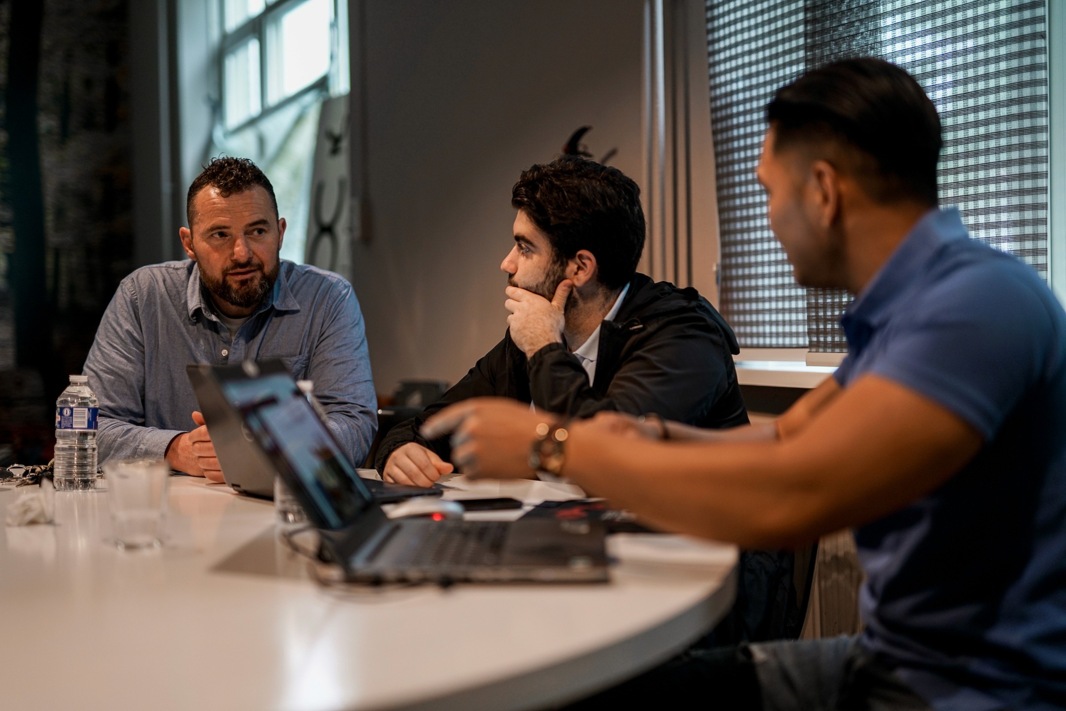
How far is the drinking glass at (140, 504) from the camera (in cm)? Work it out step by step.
Edge pixels: (136, 459), (136, 548)
True size across the line of sight ≈ 11.8 cm
Size in pixels = 548 − 459 = 89 px
Focal length ≈ 860 px
Depth = focal length × true size ÷ size in pixels = 860 × 11.8 ÷ 89 = 114.0 cm
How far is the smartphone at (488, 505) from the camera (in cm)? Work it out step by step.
Edge pixels: (459, 505), (522, 502)
True size across the line of sight ≈ 9.8 cm
Size in pixels = √((522 − 459)² + (505 − 502)²) = 63 px
Depth = focal length × true size ÷ size in pixels = 860 × 9.8 ÷ 63 = 133.8 cm
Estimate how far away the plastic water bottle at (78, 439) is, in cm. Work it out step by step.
Edge pixels: (77, 375), (75, 489)
True size across the line of sight ≈ 22.0 cm
Size in pixels = √((77 − 75)² + (489 − 375)²) = 114 px
Depth = focal length × true size ÷ size in pixels = 860 × 22.0 ÷ 114 = 166.0 cm
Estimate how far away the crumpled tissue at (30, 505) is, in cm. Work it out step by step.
Edge pixels: (7, 506), (54, 506)
True size across the line of sight ≈ 7.3 cm
Size in pixels = 54 − 7 = 47 px
Depth = focal length × true size ÷ size in pixels = 860 × 7.3 ÷ 47 = 133.6 cm
